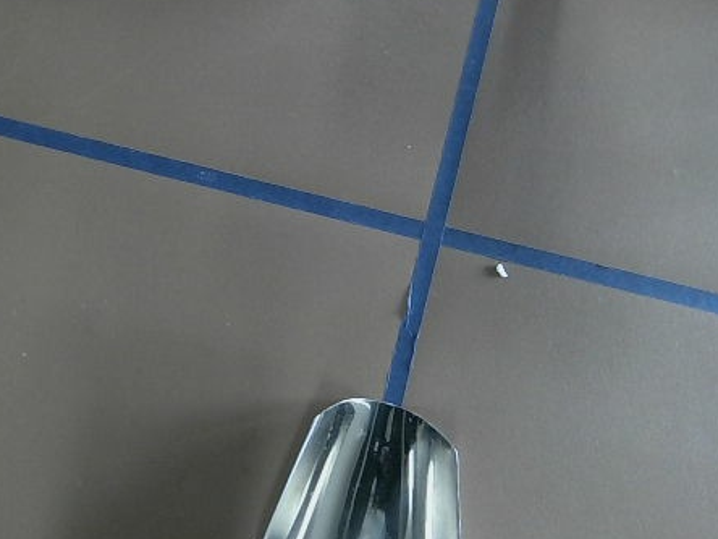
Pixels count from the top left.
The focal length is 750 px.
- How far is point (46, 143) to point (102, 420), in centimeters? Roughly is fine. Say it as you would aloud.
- Fourteen centimetres
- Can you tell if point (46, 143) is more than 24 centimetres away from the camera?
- Yep
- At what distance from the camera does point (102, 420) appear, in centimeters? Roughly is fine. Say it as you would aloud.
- Thirty-six centimetres
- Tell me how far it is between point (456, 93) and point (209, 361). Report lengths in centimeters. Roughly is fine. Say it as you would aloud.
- Nineteen centimetres
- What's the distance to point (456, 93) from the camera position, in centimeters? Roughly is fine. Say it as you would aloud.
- Forty centimetres
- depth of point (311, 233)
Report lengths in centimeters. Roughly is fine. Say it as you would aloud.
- Thirty-eight centimetres
